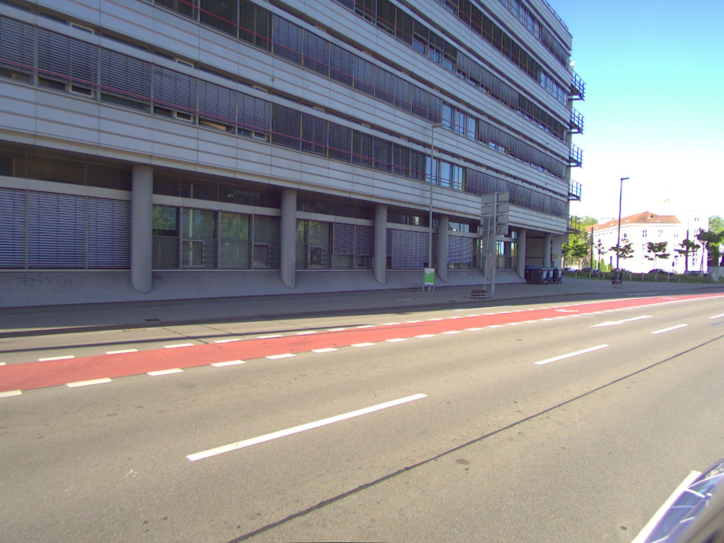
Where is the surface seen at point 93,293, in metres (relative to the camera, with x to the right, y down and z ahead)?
(-7.89, 0.63, 12.81)

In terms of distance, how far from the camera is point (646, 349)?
28.6 feet

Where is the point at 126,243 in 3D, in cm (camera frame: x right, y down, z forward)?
(-756, -87, 1405)

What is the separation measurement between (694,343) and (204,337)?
1010 cm

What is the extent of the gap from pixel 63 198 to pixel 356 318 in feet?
30.4

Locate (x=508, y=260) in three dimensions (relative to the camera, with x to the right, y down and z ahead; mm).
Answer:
(11384, -843, 35735)

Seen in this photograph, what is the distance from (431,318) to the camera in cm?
1383

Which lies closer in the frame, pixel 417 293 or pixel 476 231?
pixel 417 293

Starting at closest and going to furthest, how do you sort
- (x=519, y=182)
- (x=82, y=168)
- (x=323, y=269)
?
(x=82, y=168) → (x=323, y=269) → (x=519, y=182)

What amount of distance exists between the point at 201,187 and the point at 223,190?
0.95m

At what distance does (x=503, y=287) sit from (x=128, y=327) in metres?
22.8

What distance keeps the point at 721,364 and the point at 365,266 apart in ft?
54.1

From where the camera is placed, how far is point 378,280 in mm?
22642

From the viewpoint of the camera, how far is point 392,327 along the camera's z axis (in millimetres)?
11524

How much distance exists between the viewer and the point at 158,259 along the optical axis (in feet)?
49.3

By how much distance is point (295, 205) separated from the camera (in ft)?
60.2

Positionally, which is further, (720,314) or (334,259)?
(334,259)

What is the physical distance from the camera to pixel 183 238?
15.6m

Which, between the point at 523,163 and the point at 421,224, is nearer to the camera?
the point at 421,224

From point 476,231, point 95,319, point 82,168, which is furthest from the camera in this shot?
point 476,231

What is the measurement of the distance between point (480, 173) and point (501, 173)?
2.83 m

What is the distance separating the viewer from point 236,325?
1152cm

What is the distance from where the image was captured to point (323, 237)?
21.0 m
